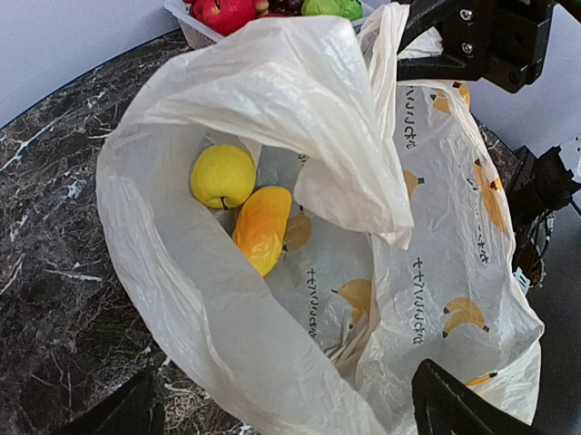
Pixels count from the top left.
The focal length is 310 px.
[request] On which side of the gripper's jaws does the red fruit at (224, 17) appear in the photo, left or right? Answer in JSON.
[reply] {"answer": "left"}
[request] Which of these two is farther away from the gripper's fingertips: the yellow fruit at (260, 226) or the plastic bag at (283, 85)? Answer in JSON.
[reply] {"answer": "yellow fruit"}
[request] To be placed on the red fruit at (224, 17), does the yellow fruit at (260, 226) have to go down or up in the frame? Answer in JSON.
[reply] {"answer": "up"}
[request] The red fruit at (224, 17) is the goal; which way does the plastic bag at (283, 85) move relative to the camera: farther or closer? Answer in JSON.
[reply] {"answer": "farther"}
